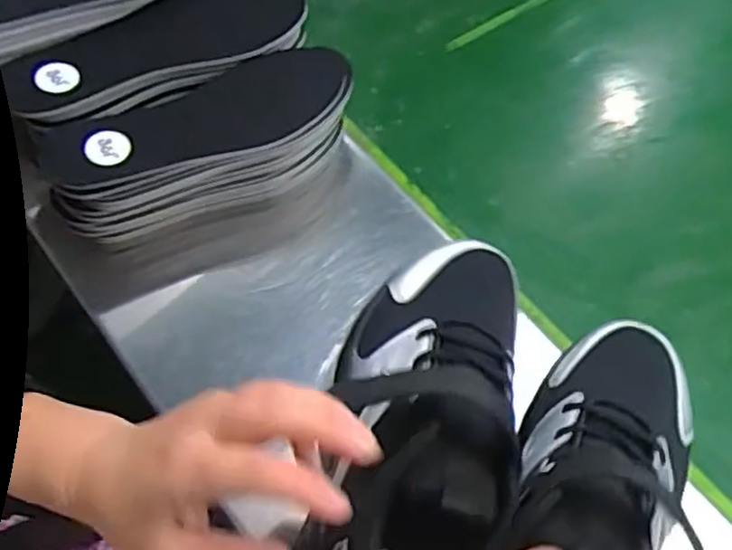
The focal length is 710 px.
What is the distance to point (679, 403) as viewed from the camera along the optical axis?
0.418 m

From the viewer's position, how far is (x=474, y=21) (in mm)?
684

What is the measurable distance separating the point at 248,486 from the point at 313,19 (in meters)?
0.479

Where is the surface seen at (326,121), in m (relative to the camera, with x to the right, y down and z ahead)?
(-0.028, -0.107, 0.501)

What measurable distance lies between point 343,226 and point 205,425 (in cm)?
26.0

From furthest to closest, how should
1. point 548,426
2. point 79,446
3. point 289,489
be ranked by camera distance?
point 548,426, point 79,446, point 289,489

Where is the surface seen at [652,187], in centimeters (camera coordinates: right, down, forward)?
(23.7, -7.2, 59.1)

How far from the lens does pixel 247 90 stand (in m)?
0.499

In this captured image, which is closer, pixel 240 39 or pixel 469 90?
pixel 240 39

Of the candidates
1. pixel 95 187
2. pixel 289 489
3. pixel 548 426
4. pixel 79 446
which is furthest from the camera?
pixel 95 187

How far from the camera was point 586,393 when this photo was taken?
397 millimetres

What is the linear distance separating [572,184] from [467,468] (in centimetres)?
33.2

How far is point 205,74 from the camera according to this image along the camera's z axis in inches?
19.55

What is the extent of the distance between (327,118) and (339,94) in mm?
18

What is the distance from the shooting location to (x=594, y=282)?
1.787 feet

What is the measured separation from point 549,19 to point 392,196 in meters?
0.290

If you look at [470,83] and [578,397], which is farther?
[470,83]

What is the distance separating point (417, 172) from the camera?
1.937 feet

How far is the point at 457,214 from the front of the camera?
22.53 inches

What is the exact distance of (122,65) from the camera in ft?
1.599

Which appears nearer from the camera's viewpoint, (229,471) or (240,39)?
(229,471)

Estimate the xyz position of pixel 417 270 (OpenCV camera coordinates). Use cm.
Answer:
(3.1, -0.3, 43.4)

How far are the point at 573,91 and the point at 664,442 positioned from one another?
1.198 ft
